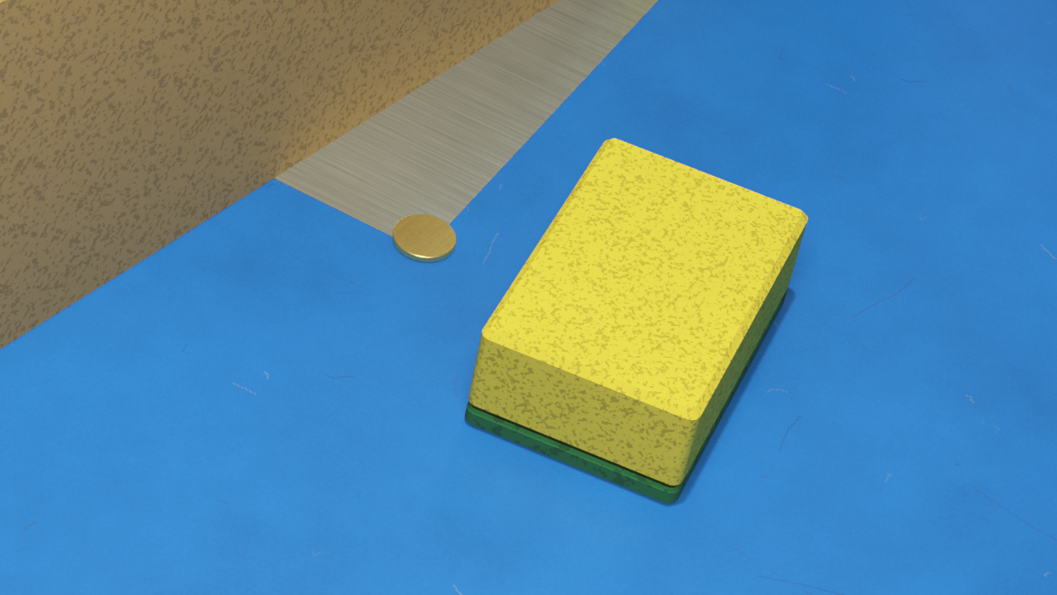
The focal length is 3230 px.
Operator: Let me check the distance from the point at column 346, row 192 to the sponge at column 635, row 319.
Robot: about 4.4 inches
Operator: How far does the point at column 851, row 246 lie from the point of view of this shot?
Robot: about 36.9 inches
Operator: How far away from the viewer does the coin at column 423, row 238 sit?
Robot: about 35.7 inches
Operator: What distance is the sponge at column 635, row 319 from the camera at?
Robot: about 33.4 inches
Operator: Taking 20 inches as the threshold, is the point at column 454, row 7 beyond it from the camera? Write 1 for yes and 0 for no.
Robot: 1
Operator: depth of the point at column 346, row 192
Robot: about 36.2 inches
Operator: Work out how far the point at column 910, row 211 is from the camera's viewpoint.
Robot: about 37.6 inches
